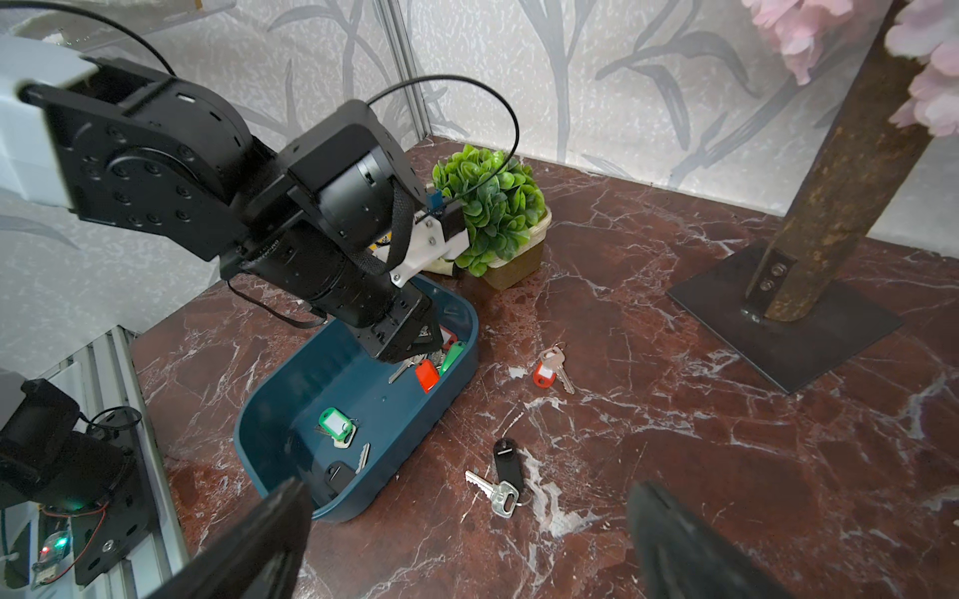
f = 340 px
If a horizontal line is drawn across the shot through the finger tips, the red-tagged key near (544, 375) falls above it.
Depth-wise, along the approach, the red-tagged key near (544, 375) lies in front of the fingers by 0.229 metres.
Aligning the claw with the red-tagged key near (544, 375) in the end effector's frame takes 0.079 metres right and 0.140 metres down.
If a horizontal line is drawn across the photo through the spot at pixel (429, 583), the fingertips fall above it.
